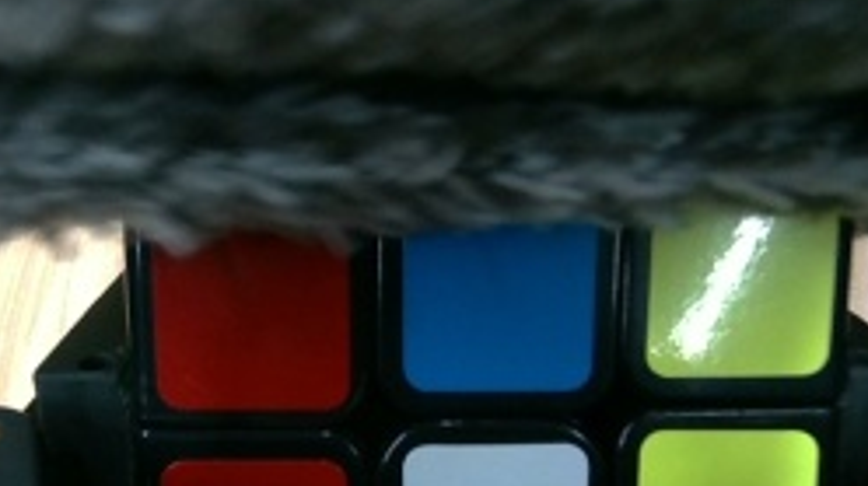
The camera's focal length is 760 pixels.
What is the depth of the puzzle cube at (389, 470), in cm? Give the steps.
Physical size ~ 6.1 cm
Edges: (141, 470), (831, 470)
Size in pixels = 831 - 141 = 690 px
Distance from the camera = focal length * physical size / size in pixels = 760 * 6.1 / 690 = 6.7 cm
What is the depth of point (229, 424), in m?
0.067
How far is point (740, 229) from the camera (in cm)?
6.4
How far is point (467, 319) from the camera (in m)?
0.066
